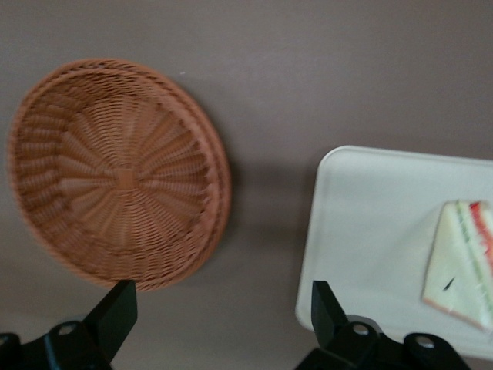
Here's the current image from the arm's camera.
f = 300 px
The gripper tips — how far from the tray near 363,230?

28.5 centimetres.

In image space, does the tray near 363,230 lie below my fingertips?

No.

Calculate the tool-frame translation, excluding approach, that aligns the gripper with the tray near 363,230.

Right by 16.6 centimetres and down by 4.2 centimetres.

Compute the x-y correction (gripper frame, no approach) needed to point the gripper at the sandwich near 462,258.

Right by 29.4 centimetres and down by 7.5 centimetres.

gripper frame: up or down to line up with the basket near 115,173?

Up.

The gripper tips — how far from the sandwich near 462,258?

37.1 centimetres.

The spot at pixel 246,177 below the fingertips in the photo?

No.

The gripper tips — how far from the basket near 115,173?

30.5 centimetres.

